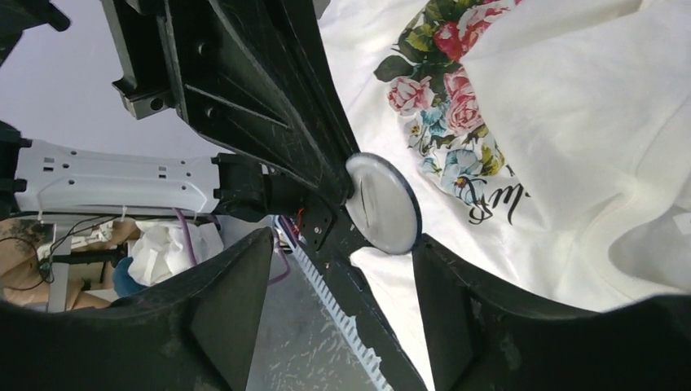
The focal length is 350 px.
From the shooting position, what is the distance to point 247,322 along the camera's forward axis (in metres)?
0.113

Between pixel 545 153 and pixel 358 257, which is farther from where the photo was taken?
pixel 358 257

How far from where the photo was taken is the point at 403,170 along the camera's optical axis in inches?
15.76

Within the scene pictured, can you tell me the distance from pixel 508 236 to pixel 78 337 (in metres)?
0.311

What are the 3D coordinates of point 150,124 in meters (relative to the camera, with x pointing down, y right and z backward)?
(-0.140, -0.380, -0.675)

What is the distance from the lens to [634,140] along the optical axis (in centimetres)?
19.0

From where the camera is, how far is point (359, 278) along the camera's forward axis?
17.79 inches

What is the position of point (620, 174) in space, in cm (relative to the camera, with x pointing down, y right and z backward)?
(-1.3, 16.7, -21.3)

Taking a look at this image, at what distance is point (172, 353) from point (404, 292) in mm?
339

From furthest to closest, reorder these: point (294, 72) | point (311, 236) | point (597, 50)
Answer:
point (311, 236) → point (597, 50) → point (294, 72)

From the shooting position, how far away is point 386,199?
0.424ft

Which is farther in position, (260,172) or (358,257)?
(260,172)

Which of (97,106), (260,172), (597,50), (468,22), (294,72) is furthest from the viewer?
(97,106)

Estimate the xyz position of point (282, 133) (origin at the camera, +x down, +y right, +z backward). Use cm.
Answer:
(-2.6, -2.7, -14.4)

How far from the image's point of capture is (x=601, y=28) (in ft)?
0.647

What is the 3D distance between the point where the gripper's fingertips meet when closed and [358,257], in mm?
280

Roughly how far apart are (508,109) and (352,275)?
0.309m

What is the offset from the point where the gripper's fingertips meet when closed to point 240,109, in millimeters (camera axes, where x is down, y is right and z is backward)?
(-55, -43, -3)

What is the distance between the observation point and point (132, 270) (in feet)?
2.382

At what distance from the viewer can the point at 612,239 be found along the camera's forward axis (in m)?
0.216

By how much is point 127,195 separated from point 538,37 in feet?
1.381

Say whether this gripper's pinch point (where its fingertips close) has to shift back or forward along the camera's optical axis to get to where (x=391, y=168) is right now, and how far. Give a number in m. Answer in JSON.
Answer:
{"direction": "back", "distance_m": 0.026}

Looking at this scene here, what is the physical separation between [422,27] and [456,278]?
0.310 m

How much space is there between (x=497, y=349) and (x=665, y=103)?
0.638 feet

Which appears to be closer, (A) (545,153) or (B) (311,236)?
(A) (545,153)

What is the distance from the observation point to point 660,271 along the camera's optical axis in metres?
0.226

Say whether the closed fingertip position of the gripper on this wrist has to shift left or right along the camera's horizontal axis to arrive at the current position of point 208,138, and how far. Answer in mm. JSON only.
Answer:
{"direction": "left", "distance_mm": 59}
